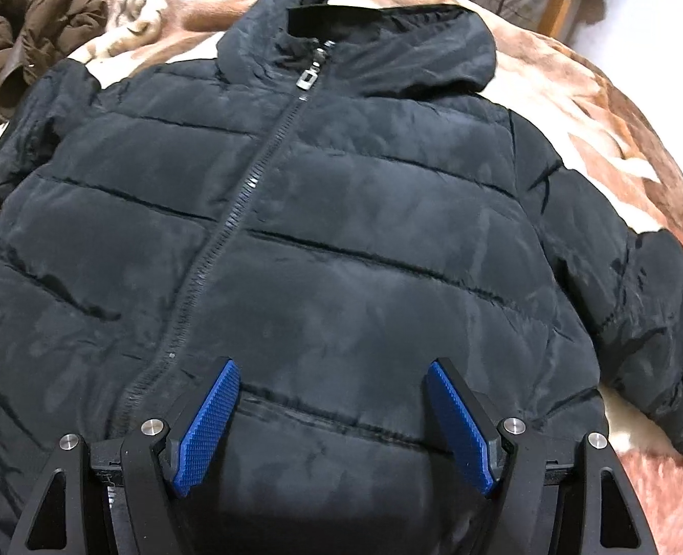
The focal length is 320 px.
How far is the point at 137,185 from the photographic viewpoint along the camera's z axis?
0.545 feet

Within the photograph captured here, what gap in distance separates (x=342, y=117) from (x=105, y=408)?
23.1 cm

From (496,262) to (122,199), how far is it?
0.742 ft

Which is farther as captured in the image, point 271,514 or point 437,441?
point 437,441

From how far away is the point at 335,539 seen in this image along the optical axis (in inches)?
3.35

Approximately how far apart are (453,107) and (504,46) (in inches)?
18.66

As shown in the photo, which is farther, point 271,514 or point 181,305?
point 181,305

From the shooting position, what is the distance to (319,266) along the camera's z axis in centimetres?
15.0

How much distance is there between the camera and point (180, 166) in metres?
0.177

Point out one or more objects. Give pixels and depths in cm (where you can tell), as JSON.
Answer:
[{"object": "black quilted puffer jacket", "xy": [282, 246], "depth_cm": 15.5}, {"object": "crumpled dark brown padded coat", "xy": [21, 36]}]

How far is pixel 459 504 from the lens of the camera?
9.5cm

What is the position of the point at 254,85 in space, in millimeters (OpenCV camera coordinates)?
(-74, -168, 231)

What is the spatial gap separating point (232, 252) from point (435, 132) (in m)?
0.161

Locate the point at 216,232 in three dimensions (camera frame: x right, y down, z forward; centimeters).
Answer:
(-6.7, -2.4, 15.9)

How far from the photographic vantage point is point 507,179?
193mm

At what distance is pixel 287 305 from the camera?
0.138 meters

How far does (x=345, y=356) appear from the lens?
127 millimetres
